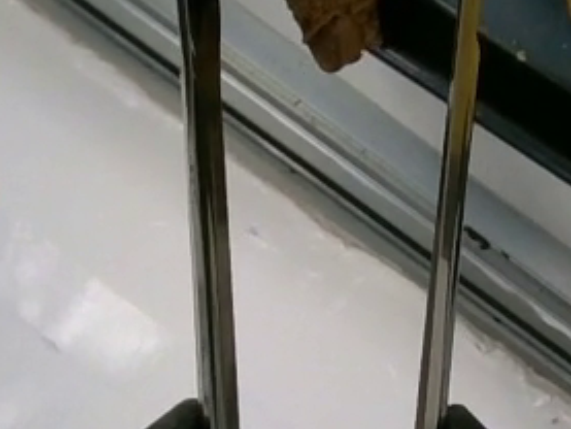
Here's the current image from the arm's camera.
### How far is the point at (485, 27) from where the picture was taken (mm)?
244 millimetres or so.

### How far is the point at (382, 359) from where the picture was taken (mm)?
305 millimetres or so.

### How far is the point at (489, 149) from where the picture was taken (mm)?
259 millimetres or so.

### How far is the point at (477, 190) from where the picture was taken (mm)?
273 millimetres or so.

